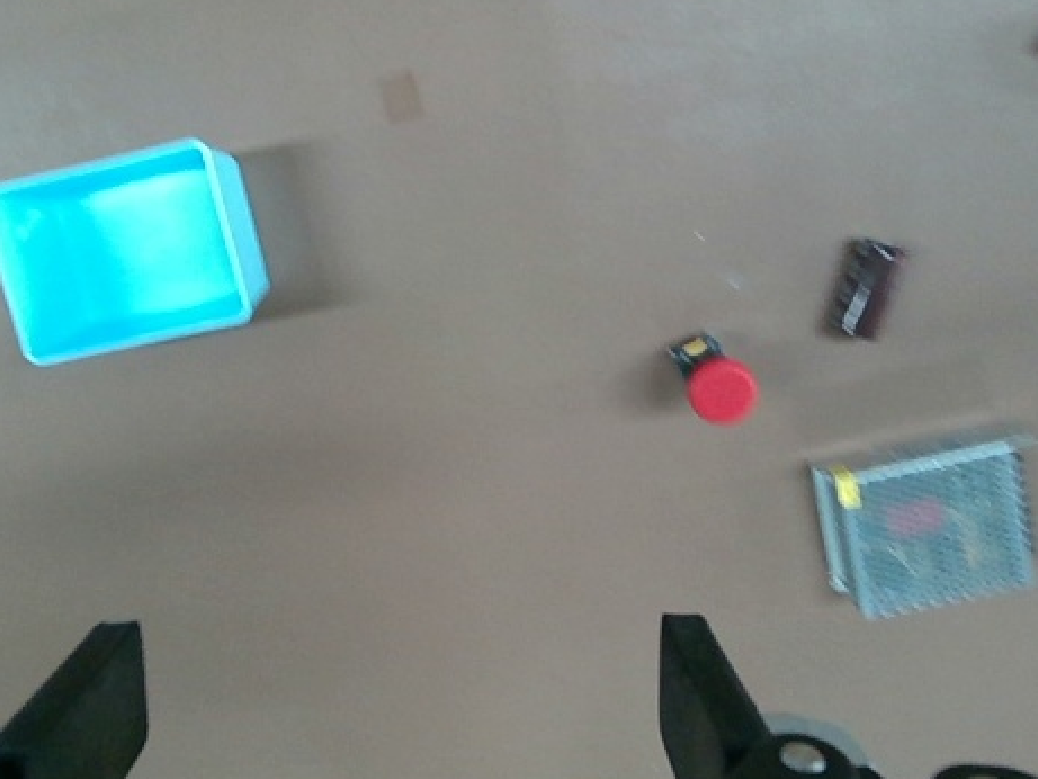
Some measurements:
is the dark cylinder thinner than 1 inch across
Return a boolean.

False

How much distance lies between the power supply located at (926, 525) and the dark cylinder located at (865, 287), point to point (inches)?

6.2 inches.

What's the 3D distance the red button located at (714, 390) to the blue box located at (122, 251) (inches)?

15.4 inches.

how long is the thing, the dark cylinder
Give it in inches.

2.4 inches.

